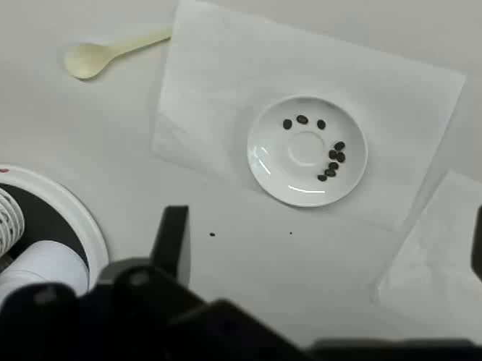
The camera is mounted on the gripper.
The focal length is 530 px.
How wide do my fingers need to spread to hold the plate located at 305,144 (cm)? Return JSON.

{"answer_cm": 12.0}

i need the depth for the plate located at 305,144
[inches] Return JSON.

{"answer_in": 21.1}

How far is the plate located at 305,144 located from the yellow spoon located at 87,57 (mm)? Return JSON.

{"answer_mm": 247}

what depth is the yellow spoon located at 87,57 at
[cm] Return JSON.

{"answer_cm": 56.1}

